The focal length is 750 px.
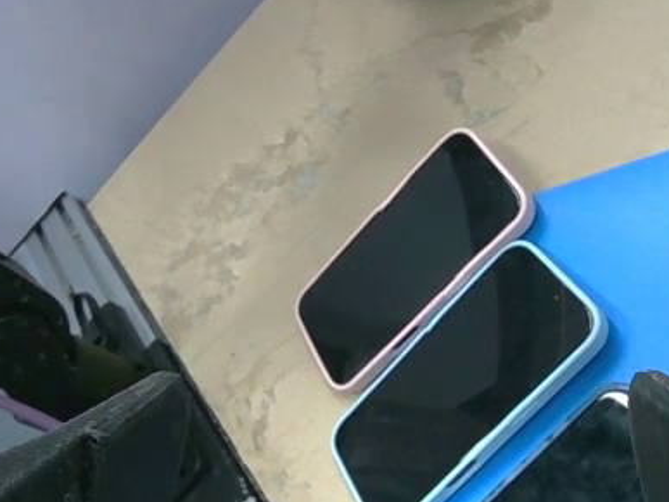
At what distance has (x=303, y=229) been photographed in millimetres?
515

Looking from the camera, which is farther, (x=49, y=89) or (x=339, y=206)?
(x=49, y=89)

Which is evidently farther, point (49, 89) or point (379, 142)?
point (49, 89)

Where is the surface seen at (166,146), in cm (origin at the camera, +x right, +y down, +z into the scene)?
(-14.5, -9.0, 68.6)

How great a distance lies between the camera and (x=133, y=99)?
735 mm

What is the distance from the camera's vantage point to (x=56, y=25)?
2.223ft

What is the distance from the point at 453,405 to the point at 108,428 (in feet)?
0.850

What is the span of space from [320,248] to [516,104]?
153mm

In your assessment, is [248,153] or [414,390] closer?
[414,390]

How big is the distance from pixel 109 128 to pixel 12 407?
0.361 metres

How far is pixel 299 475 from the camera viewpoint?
411 mm

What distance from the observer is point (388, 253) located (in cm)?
41.8

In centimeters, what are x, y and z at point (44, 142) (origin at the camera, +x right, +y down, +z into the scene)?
(-26.0, -9.6, 71.7)

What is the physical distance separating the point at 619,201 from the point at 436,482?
0.527ft

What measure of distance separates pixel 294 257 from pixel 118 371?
135 millimetres

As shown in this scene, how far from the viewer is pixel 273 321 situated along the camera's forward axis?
48.9 centimetres

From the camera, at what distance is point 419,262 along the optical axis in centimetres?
40.1

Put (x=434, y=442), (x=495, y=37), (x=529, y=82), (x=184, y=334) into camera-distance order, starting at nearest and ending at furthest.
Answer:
(x=434, y=442)
(x=529, y=82)
(x=495, y=37)
(x=184, y=334)

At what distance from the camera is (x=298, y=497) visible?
15.93 inches

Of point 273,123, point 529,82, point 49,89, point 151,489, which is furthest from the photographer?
point 49,89

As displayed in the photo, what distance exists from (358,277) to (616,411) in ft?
0.552

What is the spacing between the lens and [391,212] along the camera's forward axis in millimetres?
424

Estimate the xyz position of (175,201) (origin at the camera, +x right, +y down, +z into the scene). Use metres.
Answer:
(-0.127, -0.039, 0.633)
